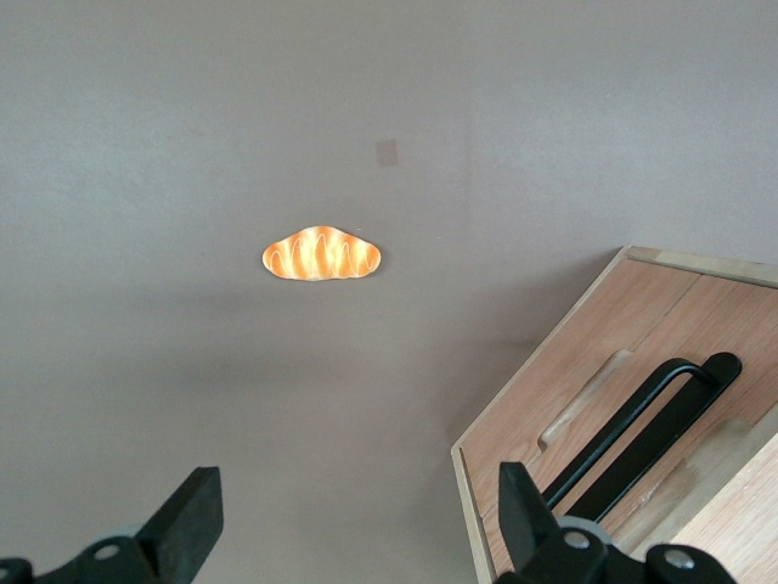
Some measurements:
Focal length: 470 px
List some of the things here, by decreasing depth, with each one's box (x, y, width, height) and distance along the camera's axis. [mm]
1. orange croissant toy: [263, 226, 117, 55]; 545 mm
2. wooden box: [452, 247, 326, 337]; 272 mm

